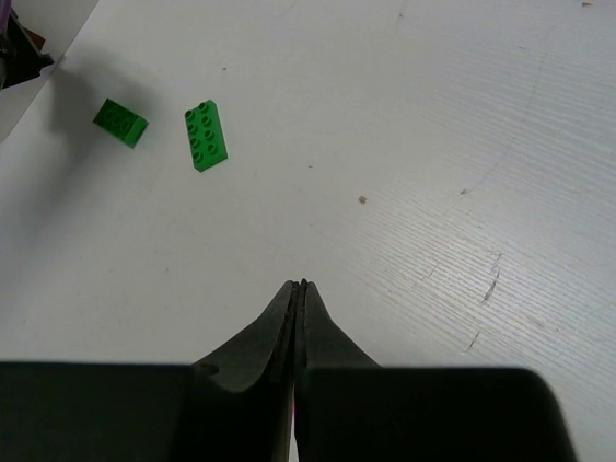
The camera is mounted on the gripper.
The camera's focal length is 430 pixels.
Q1. Please report the distance between the lens and the point at (236, 298).
A1. 348 millimeters

Q2. How long would a straight line from the point at (236, 298) to the point at (210, 84) be?
A2. 217 millimeters

Q3. Depth estimate for the point at (262, 122), please.
A3. 387 millimeters

Q4. I'd like the distance from the camera to the point at (119, 170).
A4. 449 millimeters

Q5. Is it the point at (210, 84) or the point at (421, 105) that's closer to the camera?
A5. the point at (421, 105)

Q6. How far do you reckon the point at (378, 56) is from the point at (119, 170)?
A6. 282 millimeters

